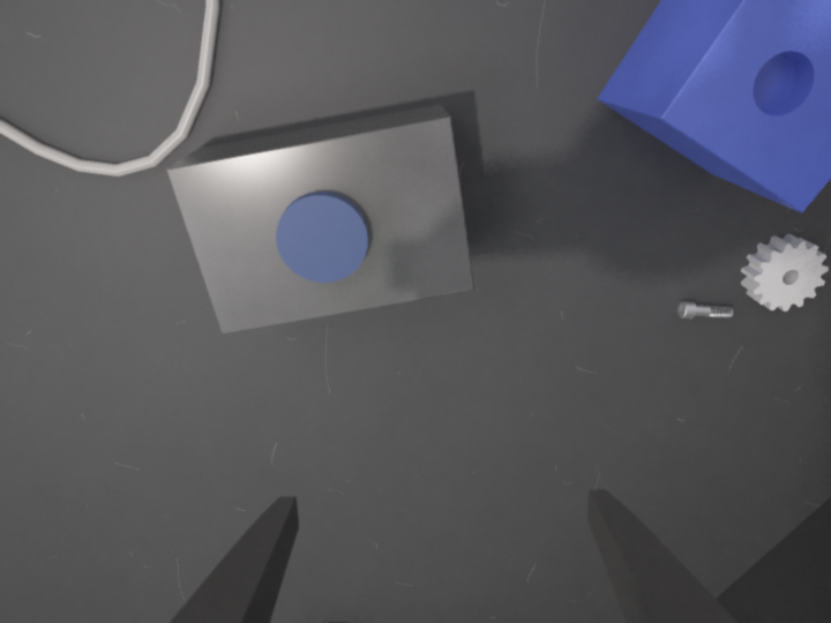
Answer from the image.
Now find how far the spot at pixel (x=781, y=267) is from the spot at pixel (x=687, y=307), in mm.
49
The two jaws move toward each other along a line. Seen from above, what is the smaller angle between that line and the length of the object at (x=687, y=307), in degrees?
7
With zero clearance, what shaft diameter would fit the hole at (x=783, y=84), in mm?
22
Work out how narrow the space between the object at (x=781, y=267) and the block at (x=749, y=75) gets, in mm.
49
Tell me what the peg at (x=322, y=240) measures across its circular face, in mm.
38
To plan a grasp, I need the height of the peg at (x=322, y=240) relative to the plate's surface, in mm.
7
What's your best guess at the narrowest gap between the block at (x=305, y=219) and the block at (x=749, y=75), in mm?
73
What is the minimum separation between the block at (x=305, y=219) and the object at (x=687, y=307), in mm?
123
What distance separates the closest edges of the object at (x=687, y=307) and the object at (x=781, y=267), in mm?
11
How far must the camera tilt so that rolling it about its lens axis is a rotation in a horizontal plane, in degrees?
25
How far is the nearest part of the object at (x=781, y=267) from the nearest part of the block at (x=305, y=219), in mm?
150
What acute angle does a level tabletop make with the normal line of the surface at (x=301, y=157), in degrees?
90
